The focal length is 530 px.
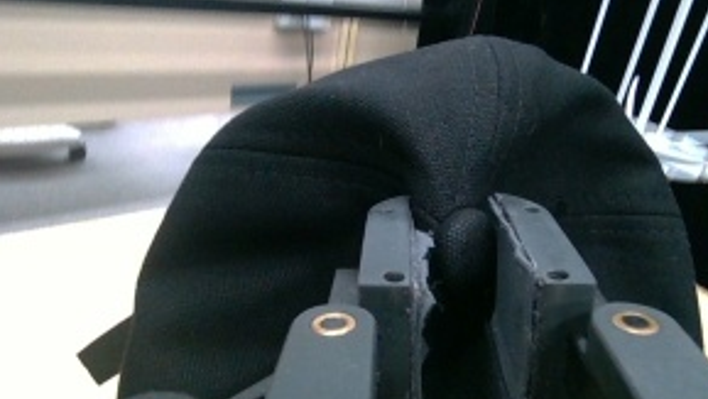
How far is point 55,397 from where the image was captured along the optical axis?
34.4 cm

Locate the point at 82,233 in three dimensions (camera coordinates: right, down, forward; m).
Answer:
(-0.246, 0.032, 0.506)

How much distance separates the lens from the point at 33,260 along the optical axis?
464 mm

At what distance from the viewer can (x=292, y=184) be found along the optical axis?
12.4 centimetres

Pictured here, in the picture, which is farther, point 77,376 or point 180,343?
point 77,376

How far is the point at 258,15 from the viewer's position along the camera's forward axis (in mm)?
1220

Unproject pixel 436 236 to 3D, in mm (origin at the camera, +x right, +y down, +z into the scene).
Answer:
(17, 8, 108)

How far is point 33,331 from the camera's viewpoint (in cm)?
39.2

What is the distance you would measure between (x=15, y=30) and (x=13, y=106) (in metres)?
0.18

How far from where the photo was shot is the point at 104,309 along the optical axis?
1.377ft

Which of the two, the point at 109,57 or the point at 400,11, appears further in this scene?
the point at 400,11

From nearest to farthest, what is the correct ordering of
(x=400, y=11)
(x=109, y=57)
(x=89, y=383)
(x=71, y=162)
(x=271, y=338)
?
1. (x=271, y=338)
2. (x=89, y=383)
3. (x=109, y=57)
4. (x=400, y=11)
5. (x=71, y=162)

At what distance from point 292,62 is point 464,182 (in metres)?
1.60

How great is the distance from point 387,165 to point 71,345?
35.0 cm

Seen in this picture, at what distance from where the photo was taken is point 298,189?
0.409 ft

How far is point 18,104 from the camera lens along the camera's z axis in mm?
1322

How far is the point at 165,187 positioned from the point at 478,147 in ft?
5.94

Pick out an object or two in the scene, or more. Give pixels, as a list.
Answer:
- cap [456,138]
